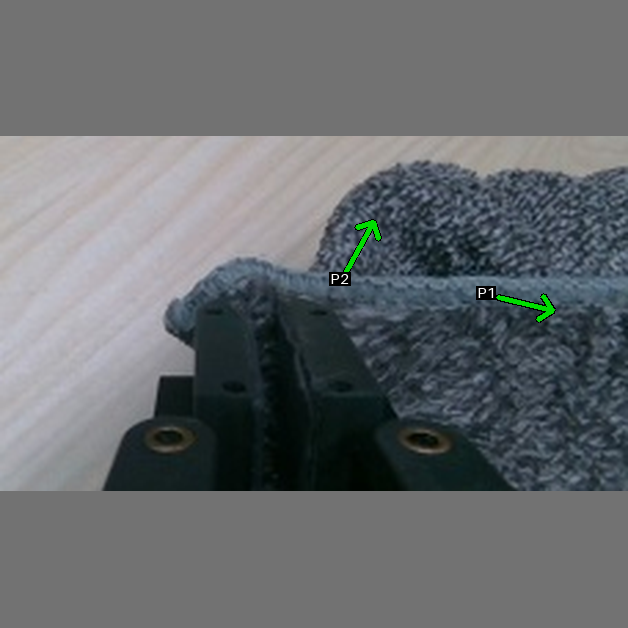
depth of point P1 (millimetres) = 169
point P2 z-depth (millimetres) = 180
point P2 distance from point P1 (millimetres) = 53
